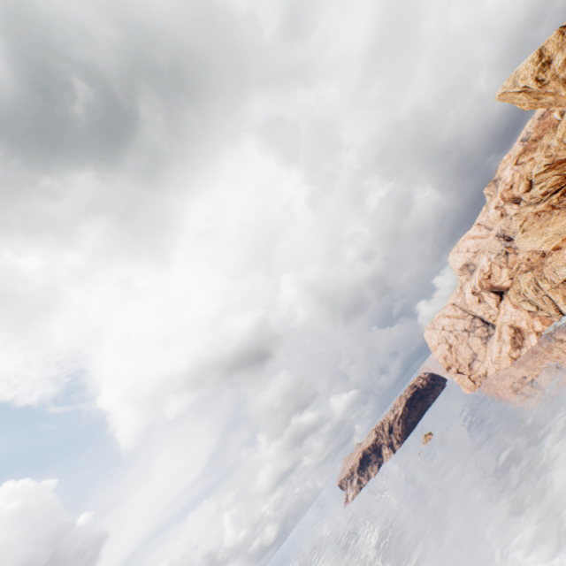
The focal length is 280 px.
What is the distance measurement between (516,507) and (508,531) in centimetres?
453

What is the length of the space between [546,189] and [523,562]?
82276 mm

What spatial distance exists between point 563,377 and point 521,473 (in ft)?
83.7

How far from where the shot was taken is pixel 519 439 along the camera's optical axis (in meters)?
61.9

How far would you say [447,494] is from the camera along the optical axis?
73.1 m

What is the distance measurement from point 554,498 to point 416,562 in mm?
38048

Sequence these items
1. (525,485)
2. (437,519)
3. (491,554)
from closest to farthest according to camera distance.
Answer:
(491,554), (525,485), (437,519)

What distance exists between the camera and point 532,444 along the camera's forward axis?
5650 centimetres

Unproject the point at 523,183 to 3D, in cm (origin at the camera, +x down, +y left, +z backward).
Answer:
(-2769, -6706, -7875)

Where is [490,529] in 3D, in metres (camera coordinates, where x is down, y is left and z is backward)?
(43.79, -36.87, -50.31)

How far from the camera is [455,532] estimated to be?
5881cm

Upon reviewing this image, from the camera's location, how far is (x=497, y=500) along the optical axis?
2125 inches

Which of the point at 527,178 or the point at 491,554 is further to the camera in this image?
the point at 527,178

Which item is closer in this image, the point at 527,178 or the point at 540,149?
the point at 540,149

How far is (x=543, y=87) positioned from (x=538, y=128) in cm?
4008

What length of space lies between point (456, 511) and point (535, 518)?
1002 inches

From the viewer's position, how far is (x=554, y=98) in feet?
177

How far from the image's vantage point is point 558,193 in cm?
7519

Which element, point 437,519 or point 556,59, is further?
point 437,519

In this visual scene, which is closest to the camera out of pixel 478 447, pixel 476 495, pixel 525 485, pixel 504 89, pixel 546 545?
pixel 546 545

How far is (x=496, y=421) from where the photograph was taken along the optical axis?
7738 centimetres

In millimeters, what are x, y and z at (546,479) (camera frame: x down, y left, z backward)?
(32506, -43609, -46750)

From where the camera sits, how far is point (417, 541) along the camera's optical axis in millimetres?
69500
